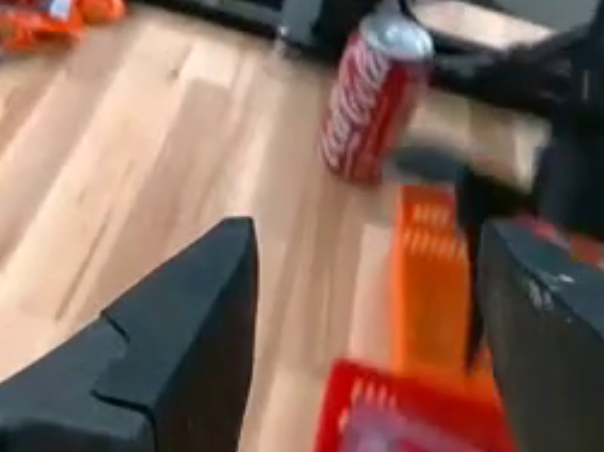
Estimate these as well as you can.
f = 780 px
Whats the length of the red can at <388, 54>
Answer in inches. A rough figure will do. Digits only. 5
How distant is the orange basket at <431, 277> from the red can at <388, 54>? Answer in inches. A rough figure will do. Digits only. 7
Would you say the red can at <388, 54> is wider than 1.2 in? Yes.
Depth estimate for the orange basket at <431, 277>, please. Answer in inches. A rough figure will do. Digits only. 22
